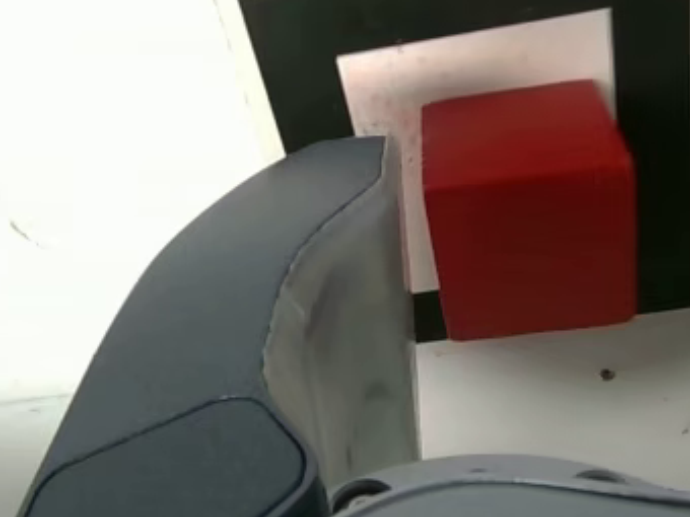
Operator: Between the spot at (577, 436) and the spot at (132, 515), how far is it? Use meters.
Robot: About 0.20 m.
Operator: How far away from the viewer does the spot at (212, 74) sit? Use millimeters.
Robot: It's 184 mm away.
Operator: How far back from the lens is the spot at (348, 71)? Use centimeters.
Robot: It's 18 cm away.
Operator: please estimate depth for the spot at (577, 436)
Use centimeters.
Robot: About 25 cm.
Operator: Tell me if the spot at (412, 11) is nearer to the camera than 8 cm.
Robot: no
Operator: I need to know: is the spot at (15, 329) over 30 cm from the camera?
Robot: no
